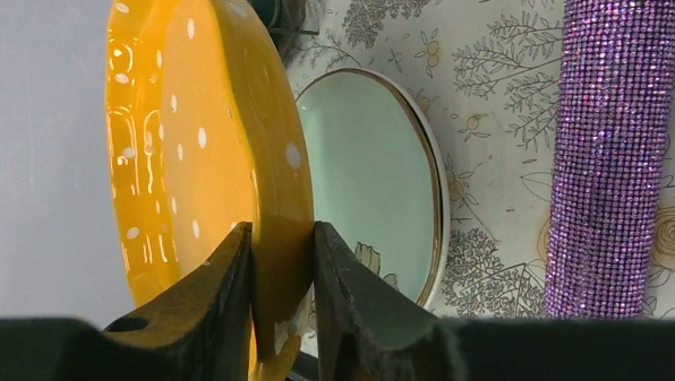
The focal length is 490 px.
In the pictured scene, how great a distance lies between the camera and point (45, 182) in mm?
714

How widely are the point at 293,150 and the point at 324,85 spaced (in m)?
0.246

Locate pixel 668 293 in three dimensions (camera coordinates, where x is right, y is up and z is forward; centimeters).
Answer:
(13.5, -4.2, 21.5)

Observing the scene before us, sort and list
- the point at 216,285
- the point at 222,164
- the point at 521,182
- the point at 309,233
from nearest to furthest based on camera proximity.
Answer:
the point at 216,285, the point at 309,233, the point at 222,164, the point at 521,182

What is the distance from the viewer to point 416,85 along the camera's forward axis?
0.327 metres

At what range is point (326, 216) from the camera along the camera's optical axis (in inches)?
16.38

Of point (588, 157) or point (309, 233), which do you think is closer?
point (309, 233)

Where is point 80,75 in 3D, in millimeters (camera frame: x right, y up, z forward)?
(-416, 187, 748)

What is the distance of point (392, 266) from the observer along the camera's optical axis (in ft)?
1.089

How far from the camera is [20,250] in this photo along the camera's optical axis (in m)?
0.691

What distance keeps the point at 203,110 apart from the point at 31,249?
2.177 ft

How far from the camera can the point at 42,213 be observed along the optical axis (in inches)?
27.94

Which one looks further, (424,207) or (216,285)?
(424,207)

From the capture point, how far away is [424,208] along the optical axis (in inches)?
12.32

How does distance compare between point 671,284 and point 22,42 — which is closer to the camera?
point 671,284

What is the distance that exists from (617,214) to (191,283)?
17.3 cm

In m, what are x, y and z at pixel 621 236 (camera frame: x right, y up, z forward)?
(0.109, -0.018, 0.201)

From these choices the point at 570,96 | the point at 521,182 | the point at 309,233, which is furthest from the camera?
the point at 521,182

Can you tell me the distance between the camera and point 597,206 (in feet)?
0.666

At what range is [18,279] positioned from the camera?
68.8 cm

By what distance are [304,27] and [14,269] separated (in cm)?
57.9

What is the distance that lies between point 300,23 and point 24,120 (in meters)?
0.518

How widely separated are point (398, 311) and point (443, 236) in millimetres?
203
